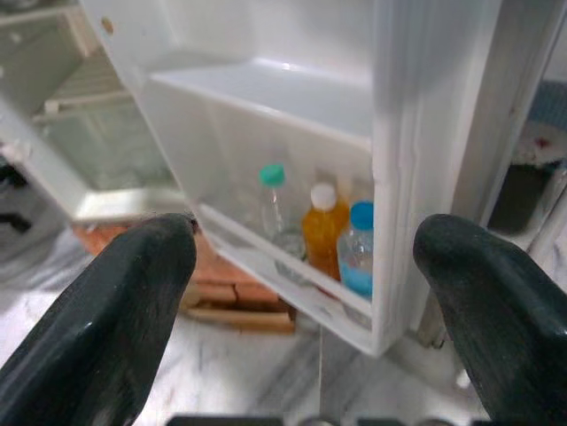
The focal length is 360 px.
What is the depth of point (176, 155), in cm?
51.4
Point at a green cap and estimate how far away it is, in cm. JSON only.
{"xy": [272, 175], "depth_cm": 43.5}
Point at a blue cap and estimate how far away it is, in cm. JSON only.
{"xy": [361, 216], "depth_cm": 36.8}
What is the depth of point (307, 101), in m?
0.308
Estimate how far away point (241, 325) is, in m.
0.868
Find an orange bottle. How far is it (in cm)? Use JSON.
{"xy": [321, 235], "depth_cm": 44.5}
